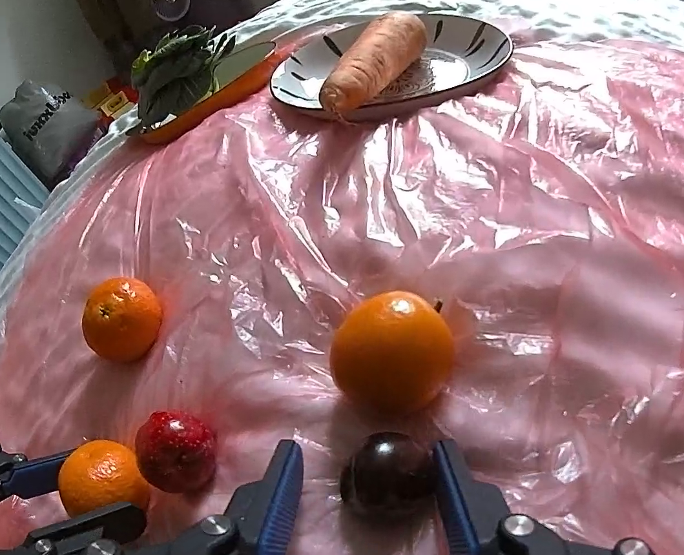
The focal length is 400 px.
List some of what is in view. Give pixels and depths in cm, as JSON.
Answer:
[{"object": "small dark round plum", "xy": [389, 474], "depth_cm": 9.7}]

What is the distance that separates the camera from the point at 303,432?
133 mm

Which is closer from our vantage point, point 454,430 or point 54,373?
point 454,430

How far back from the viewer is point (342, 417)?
0.13 metres

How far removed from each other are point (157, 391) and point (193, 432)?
4.9 cm

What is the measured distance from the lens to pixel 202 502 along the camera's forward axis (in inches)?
5.04

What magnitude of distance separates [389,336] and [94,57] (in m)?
1.90

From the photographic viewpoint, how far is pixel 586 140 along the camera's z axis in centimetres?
16.3

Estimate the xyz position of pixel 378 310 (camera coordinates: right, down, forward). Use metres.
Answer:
(0.011, 0.010, 0.122)

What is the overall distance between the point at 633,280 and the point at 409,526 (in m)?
0.12

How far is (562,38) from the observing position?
247 mm

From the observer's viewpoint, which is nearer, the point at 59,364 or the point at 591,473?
the point at 591,473

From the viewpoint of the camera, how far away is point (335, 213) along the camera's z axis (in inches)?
7.29

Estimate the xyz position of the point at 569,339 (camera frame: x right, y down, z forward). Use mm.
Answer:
(76, 18, 116)

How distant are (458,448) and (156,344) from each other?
152 mm

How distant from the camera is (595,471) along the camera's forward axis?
0.295ft

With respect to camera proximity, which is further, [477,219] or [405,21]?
[405,21]

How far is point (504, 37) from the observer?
259 mm
